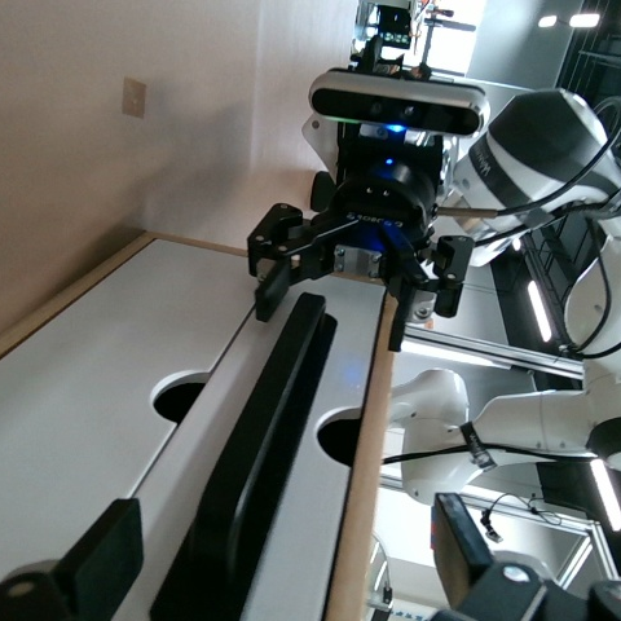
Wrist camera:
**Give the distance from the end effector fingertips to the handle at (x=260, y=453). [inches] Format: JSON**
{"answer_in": 1.0}

